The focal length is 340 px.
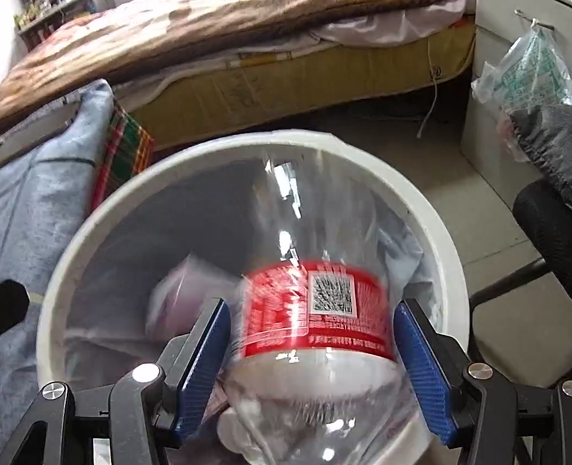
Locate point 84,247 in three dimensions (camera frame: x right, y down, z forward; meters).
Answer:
(-0.138, 0.011, 0.201)

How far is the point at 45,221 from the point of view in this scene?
22.8 centimetres

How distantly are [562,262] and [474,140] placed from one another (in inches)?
25.92

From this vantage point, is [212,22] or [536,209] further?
[212,22]

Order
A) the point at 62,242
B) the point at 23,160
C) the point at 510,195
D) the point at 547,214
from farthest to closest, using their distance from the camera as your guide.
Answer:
1. the point at 510,195
2. the point at 23,160
3. the point at 547,214
4. the point at 62,242

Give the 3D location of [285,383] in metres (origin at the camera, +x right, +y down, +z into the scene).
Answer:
(-0.001, 0.041, 0.085)

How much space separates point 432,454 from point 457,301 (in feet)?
1.760

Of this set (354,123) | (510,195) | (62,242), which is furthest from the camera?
(354,123)

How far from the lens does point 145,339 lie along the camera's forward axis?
0.237 meters

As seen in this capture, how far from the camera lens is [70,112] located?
0.353 m

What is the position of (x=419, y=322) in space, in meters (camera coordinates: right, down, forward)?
(0.040, 0.028, 0.095)

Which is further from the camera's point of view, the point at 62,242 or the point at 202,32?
the point at 202,32

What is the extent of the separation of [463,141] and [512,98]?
13.69 inches

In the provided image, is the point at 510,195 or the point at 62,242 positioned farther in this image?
the point at 510,195

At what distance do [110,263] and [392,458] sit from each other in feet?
0.693

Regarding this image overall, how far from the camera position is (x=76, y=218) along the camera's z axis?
25.4 centimetres

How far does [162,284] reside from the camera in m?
0.242

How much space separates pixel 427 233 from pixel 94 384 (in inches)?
8.43

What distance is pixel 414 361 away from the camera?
87 millimetres

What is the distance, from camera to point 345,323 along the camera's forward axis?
9.3 cm

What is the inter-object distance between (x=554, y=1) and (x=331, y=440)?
693 millimetres

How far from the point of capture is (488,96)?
0.573 metres

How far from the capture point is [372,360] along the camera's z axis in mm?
88
